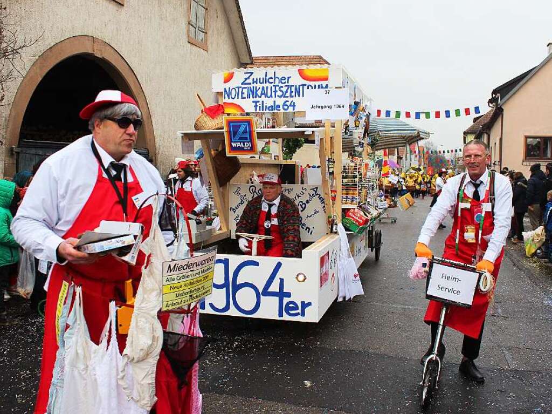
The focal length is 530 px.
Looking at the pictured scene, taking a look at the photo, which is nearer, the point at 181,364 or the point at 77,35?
the point at 181,364

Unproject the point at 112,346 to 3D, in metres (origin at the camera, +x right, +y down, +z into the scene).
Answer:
(-0.74, 0.63, 2.39)

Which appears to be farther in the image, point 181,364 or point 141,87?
point 141,87

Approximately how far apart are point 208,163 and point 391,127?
652 cm

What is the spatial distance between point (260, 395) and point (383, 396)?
3.06 feet

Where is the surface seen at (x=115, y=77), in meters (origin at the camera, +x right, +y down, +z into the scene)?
(-3.43, -2.77, 11.27)

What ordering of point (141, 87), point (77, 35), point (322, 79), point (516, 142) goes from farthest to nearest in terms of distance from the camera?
point (516, 142)
point (141, 87)
point (77, 35)
point (322, 79)

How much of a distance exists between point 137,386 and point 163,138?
11.3m

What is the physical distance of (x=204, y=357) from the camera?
15.7 feet

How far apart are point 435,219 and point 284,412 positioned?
1860 mm

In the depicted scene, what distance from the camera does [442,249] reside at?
11.6 metres

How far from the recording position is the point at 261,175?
6.22 m

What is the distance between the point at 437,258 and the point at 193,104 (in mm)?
11655

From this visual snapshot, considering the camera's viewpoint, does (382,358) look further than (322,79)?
No

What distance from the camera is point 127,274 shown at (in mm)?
2607

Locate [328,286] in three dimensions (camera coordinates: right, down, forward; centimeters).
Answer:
(53, 81, 541)

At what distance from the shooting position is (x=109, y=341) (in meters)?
2.44

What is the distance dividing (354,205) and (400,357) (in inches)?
105

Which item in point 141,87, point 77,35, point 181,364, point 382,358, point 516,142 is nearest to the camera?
point 181,364

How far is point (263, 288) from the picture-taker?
5.06 m

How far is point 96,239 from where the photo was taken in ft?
7.30

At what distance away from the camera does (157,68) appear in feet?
41.1

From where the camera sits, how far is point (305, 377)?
4.34 m
